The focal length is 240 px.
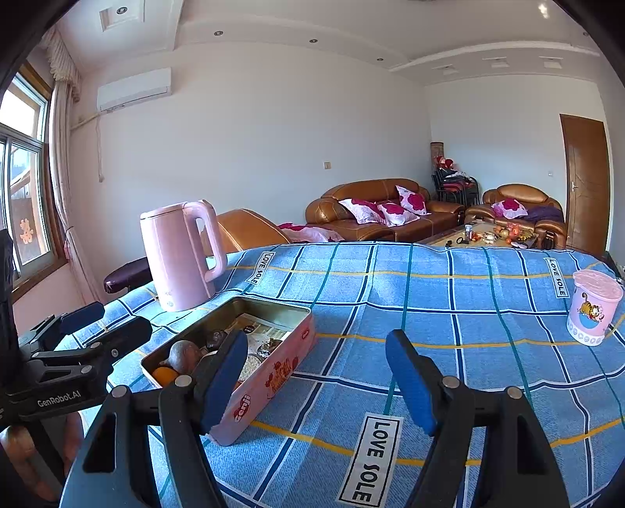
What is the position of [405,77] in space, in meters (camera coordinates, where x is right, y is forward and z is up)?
(1.593, 3.012, 3.390)

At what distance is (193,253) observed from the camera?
446 millimetres

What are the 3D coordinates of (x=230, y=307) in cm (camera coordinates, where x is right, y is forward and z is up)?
(-13.7, 36.8, -6.2)

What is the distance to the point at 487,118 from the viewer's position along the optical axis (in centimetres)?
261.2

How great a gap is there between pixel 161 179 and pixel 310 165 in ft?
5.418

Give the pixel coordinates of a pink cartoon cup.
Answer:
(594, 309)

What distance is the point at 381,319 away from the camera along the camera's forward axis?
0.333 metres

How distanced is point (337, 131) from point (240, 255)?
2751mm

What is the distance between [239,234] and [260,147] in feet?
4.925

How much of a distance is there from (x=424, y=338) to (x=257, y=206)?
2.377 metres

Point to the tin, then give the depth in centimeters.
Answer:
[274,379], 23.3 centimeters

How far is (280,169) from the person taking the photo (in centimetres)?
244.1

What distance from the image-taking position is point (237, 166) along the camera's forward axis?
2189 mm

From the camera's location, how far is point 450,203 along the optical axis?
3221 millimetres

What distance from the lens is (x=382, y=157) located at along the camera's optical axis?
3.143 meters

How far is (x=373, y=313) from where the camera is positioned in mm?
349

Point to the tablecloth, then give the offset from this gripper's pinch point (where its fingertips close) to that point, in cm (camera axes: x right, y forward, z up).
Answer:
(430, 305), offset (17.9, 21.3, -2.0)

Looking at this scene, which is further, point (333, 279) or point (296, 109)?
point (296, 109)

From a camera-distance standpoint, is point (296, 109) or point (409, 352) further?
point (296, 109)

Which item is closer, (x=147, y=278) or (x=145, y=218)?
(x=145, y=218)
